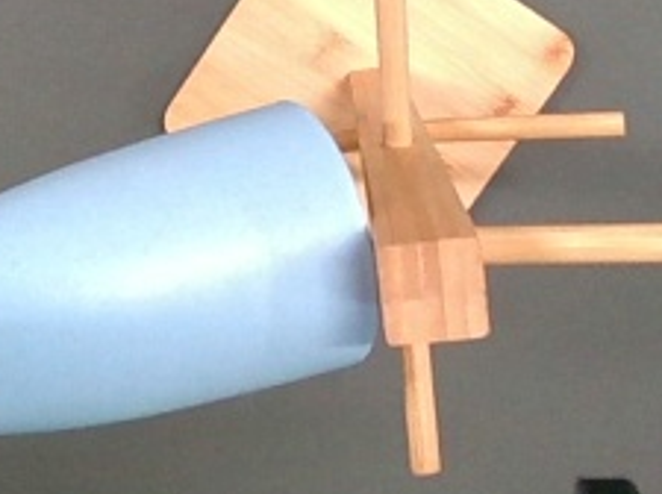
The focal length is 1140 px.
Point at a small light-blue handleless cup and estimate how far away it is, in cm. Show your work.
Location: (183, 269)
Opposite edges: (116, 152), (185, 408)
Span in pixels = sqrt((185 - 116)^2 + (408 - 152)^2) = 265 px
Actual span: about 6.9 cm
Distance from the camera = focal length * actual span / span in pixels = 1140 * 6.9 / 265 = 29.7 cm
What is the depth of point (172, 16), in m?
0.598
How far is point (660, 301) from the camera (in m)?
0.615
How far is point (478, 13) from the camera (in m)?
0.585
